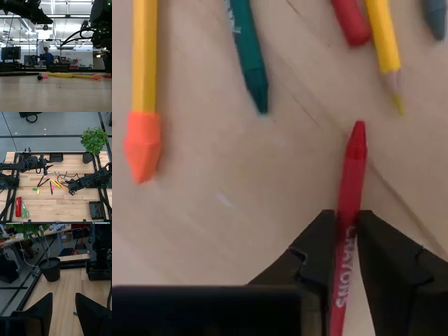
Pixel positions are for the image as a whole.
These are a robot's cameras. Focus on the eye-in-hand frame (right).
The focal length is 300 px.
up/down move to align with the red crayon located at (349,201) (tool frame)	8 millimeters up
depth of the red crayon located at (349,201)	107 millimeters
